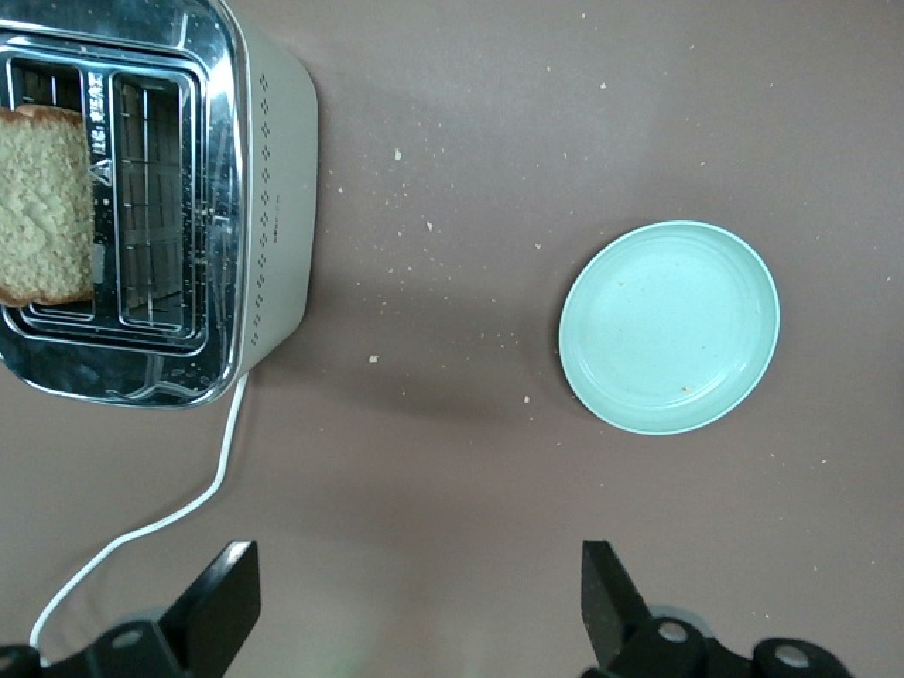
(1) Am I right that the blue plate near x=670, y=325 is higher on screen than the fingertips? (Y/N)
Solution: Y
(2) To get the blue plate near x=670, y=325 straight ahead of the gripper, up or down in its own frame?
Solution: up
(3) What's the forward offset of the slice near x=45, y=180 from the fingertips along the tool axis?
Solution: 14.0 cm
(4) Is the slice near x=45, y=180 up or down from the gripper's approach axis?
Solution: up
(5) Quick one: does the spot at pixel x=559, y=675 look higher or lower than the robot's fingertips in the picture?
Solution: lower
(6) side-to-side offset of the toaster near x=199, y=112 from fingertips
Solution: left 12.6 cm
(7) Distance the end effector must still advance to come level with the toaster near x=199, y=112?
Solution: 14.0 cm
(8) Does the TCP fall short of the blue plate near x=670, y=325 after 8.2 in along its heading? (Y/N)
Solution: Y
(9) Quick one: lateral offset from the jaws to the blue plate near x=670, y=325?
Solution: right 20.7 cm
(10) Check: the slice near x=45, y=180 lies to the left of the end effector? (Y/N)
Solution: Y
